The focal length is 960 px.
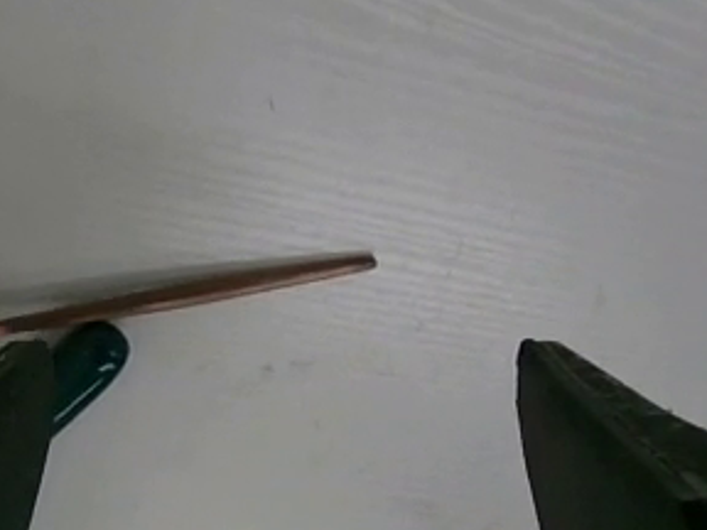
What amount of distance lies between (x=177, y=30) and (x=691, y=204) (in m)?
0.14

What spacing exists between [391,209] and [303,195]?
22mm

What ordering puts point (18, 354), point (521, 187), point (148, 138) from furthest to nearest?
1. point (521, 187)
2. point (148, 138)
3. point (18, 354)

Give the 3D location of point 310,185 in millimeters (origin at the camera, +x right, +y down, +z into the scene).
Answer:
(-10, -18, 222)

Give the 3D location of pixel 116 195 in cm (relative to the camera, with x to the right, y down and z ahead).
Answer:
(-5.3, -1.6, 21.3)

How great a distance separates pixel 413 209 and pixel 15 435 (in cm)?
12.3

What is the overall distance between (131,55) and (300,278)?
0.07 meters

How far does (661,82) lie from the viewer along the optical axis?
229 millimetres

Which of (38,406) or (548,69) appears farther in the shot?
(548,69)

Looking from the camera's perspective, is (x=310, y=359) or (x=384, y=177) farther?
(x=310, y=359)

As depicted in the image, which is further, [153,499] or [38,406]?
[153,499]

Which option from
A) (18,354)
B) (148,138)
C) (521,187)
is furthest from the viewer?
(521,187)

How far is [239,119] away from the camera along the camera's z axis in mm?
210

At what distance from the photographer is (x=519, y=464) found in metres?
0.28

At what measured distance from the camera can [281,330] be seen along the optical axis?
0.787 ft

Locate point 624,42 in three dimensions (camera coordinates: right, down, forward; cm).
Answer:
(6.2, -5.1, 22.1)

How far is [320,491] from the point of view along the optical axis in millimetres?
270

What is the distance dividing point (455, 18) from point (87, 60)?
3.12 inches

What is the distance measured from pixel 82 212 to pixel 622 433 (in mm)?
145

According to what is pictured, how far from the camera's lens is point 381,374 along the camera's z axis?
0.25 metres

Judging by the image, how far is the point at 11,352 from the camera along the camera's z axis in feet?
0.44

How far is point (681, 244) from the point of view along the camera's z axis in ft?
0.83

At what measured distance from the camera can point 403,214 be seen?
0.759ft
